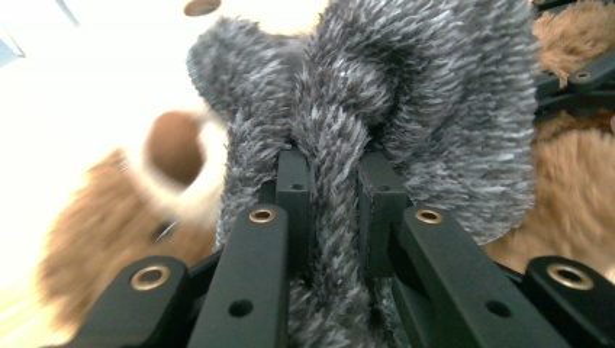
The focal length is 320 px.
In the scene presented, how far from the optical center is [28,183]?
0.826 feet

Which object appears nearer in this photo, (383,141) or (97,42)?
(383,141)

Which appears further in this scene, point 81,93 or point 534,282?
point 81,93

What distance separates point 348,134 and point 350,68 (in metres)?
0.018

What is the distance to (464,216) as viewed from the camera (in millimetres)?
104

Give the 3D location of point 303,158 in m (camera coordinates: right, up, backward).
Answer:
(-0.001, 0.005, -0.096)

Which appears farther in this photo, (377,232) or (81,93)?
(81,93)

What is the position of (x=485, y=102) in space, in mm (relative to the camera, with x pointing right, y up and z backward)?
(54, 22, -96)

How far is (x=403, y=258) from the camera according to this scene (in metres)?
0.077

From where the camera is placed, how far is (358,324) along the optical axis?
8.6 centimetres

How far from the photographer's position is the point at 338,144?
0.298 ft

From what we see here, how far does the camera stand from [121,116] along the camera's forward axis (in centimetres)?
28.5

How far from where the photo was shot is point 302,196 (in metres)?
0.080

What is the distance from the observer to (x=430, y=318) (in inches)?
2.60

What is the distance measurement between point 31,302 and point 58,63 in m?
0.263

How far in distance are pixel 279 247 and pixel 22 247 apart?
254mm

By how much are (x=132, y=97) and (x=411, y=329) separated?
31.6cm
